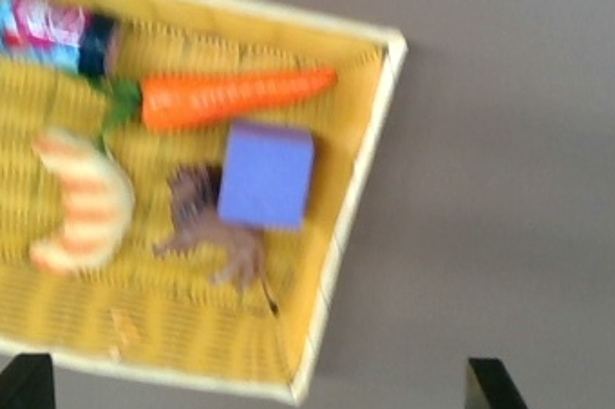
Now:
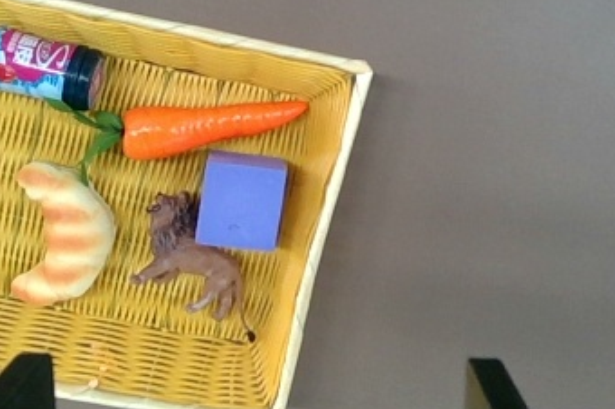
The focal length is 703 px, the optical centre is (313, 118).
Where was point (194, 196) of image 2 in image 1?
[216, 168]
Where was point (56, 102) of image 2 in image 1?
[71, 71]
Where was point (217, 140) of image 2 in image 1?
[240, 111]
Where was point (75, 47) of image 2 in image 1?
[89, 12]
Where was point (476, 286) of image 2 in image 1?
[506, 260]
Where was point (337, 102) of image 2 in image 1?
[367, 72]
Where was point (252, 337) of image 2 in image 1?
[275, 310]
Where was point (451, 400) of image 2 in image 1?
hidden
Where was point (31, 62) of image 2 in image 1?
[44, 27]
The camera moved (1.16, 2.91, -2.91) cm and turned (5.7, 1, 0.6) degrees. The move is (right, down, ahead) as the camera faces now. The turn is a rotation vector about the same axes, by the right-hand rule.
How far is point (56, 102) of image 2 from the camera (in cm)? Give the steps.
Same point in image 1: (71, 71)
Lens distortion: small
Without the rotation = (71, 71) rotated by (-5.7, -1, -0.6) degrees = (57, 144)
Shift in y = 144 - 102 = 42 px
Pixels from centre = 144 - 118 = 26 px
Depth = (focal length * move down - pixels from centre * move ahead) / shift = (703 * 2.91 - 26 * (-2.91)) / 42 = (2045.73 - (-75.66)) / 42 = 2121.39 / 42 = 50.5 cm
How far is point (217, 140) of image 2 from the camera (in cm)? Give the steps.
Same point in image 1: (240, 111)
Lens distortion: small
Without the rotation = (240, 111) rotated by (-5.7, -1, -0.6) degrees = (228, 182)
Shift in y = 182 - 140 = 42 px
Pixels from centre = 182 - 118 = 64 px
Depth = (focal length * move down - pixels from centre * move ahead) / shift = (703 * 2.91 - 64 * (-2.91)) / 42 = (2045.73 - (-186.24)) / 42 = 2231.97 / 42 = 53.1 cm
